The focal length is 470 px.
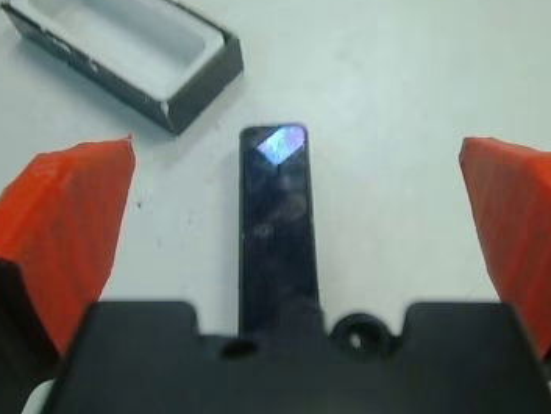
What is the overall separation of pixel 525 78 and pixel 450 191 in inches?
2.56

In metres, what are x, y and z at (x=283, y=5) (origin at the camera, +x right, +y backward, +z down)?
(0.004, -0.223, -0.097)

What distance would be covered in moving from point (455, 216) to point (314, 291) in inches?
2.53

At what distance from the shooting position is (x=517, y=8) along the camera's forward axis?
21.0 centimetres

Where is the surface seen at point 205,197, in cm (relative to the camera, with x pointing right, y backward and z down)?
(-2.8, -18.7, -0.4)

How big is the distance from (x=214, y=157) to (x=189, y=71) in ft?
0.116

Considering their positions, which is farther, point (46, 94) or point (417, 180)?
point (46, 94)

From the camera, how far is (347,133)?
0.632ft

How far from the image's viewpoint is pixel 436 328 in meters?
0.056

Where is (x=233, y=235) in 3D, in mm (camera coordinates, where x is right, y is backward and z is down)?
(-16, -180, 11)

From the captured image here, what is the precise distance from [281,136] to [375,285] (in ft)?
0.213

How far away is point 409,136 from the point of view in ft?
0.623

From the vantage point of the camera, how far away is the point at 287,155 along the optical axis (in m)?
0.173

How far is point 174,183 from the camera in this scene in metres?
0.190

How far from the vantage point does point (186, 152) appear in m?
0.195

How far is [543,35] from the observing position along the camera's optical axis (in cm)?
20.3

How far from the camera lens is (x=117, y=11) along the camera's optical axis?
217mm

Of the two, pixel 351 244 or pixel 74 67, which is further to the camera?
pixel 74 67

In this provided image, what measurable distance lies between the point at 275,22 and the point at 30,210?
16.8 centimetres

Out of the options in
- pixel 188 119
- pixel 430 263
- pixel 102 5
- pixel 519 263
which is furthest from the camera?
pixel 102 5

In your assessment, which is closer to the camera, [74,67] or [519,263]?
[519,263]

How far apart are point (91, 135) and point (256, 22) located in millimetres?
92

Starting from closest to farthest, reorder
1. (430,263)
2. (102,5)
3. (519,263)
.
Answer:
(519,263) < (430,263) < (102,5)
